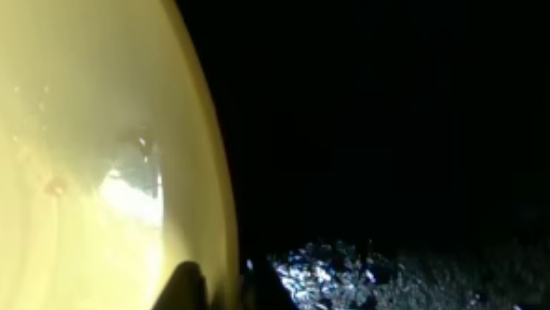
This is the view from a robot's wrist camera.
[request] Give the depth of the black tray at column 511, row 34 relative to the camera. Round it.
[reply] 0.09 metres
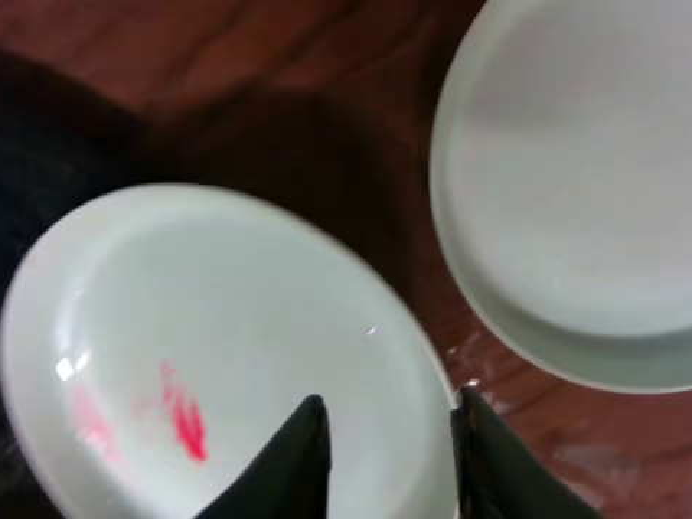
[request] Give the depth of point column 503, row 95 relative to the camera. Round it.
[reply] 0.18 metres
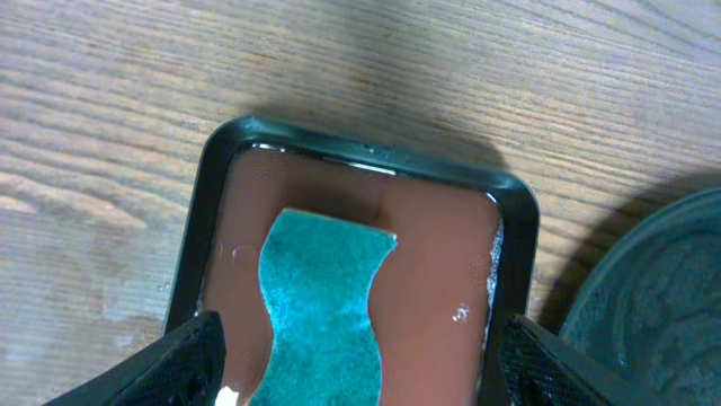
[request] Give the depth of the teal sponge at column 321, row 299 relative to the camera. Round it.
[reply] 0.20 metres
